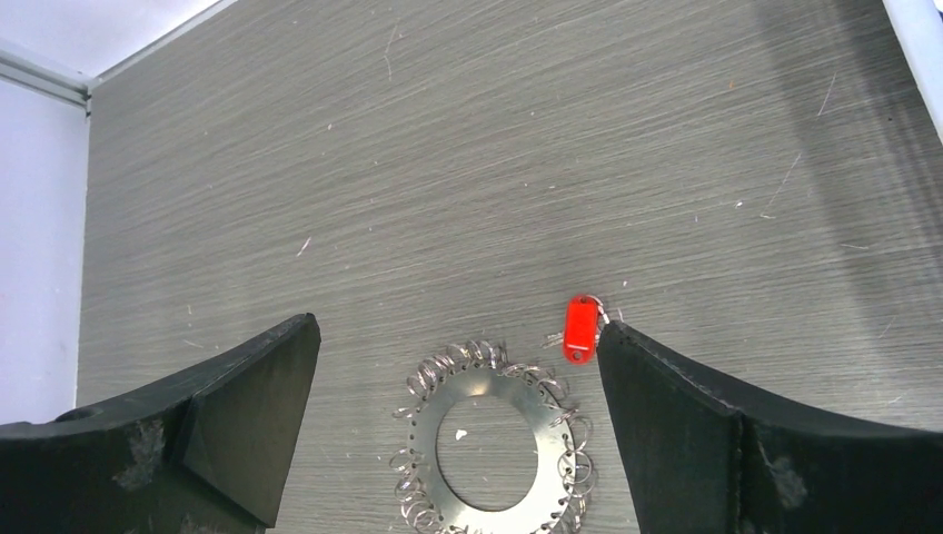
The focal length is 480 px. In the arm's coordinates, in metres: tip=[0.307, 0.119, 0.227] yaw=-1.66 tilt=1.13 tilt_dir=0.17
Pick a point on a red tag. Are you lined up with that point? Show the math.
Red tag: pixel (581, 327)
Where the gripper would land if lowered vertically: (605, 349)
Error right in the picture ≈ -0.015 m
Error up in the picture ≈ 0.015 m
Picture right, in the arm's axes = (cos(yaw), sin(yaw)) = (cos(-1.66), sin(-1.66)) = (-0.089, -0.996)
Picture up, in the arm's axes = (-sin(yaw), cos(yaw)) = (0.996, -0.089)
Move = error right * picture right + error up * picture up = -0.015 * (-0.089, -0.996) + 0.015 * (0.996, -0.089) = (0.016, 0.014) m
Goal = tip + move = (0.307, 0.119) + (0.016, 0.014) = (0.323, 0.133) m
Length of the move = sqrt(0.016^2 + 0.014^2) = 0.021 m
Lined up (within 0.02 m)? 0.021 >= 0.02, so no
